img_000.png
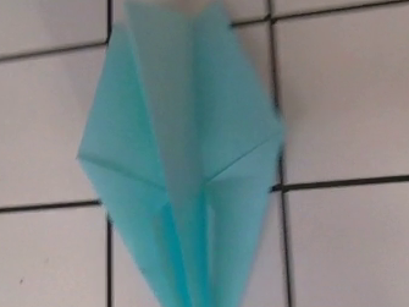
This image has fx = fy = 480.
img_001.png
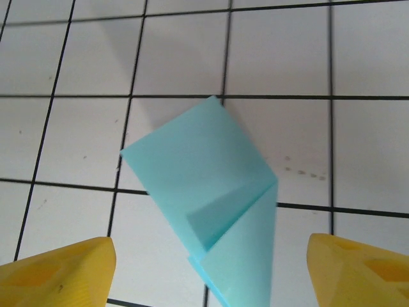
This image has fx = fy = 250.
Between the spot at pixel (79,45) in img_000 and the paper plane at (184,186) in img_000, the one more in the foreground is the paper plane at (184,186) in img_000.
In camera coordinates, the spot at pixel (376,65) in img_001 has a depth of 8.9 inches.
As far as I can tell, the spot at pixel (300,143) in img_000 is 10.4 inches from the camera.
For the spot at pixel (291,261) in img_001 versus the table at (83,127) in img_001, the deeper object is the table at (83,127) in img_001.
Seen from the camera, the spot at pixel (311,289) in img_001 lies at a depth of 7.9 inches.
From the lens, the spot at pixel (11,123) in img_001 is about 11.5 inches away.
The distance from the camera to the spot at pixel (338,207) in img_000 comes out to 9.9 inches.
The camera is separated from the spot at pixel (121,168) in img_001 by 10.0 inches.
